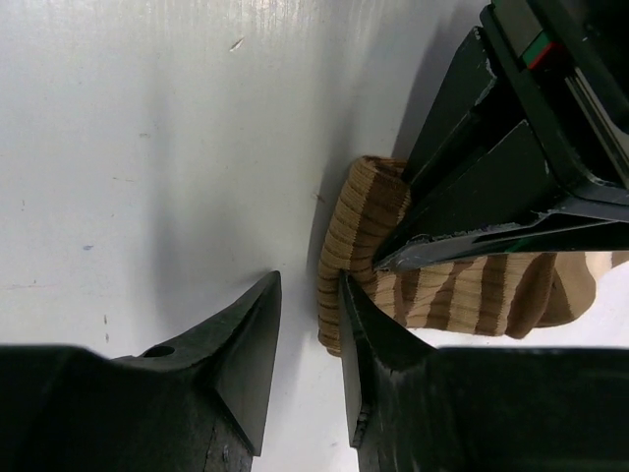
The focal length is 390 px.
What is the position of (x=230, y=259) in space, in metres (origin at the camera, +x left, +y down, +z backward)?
(0.034, 0.009, -0.144)

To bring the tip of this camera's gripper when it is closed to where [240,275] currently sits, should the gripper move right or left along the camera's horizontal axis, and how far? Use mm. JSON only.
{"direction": "left", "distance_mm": 26}

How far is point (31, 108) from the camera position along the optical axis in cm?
10.5

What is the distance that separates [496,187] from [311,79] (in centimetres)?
7.1

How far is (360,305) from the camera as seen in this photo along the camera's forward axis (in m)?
0.109

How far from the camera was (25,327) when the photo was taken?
5.07 inches

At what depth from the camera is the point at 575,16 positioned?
0.076 metres

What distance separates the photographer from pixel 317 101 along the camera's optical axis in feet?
0.432

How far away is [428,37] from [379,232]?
7.1 centimetres

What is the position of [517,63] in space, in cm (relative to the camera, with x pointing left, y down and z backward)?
(-4.5, -4.0, -8.9)

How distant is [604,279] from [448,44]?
190 mm

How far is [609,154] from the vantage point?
2.83 inches

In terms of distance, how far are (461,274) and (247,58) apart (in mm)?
134

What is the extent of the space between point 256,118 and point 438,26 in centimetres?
7.2

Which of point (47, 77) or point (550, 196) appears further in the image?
point (47, 77)

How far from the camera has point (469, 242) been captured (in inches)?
4.87

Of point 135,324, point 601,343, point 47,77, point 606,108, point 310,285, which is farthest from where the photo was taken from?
point 601,343

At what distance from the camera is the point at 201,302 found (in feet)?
0.485

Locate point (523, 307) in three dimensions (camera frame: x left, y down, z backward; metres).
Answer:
(-0.104, 0.038, -0.199)

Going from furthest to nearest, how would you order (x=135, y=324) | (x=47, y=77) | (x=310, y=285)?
(x=310, y=285), (x=135, y=324), (x=47, y=77)

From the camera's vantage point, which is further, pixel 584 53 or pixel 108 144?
pixel 108 144

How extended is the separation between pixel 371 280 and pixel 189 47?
102mm

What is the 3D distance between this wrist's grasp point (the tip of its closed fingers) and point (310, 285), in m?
0.013

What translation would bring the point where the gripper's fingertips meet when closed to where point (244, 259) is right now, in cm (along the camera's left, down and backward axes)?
(2.4, -0.9, 0.3)

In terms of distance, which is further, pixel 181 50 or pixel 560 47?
pixel 181 50

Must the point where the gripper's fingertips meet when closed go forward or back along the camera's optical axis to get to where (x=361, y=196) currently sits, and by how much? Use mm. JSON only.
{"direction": "back", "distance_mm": 18}

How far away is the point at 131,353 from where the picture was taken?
146 mm
